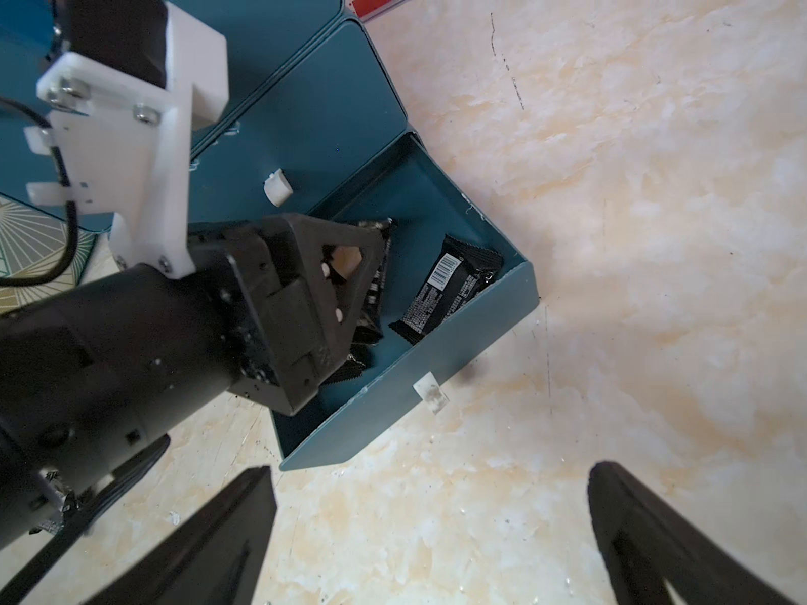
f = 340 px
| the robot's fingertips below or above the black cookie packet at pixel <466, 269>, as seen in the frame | below |
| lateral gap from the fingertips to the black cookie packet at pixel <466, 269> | 0.03 m to the right |
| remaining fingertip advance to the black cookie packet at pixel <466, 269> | 0.18 m |
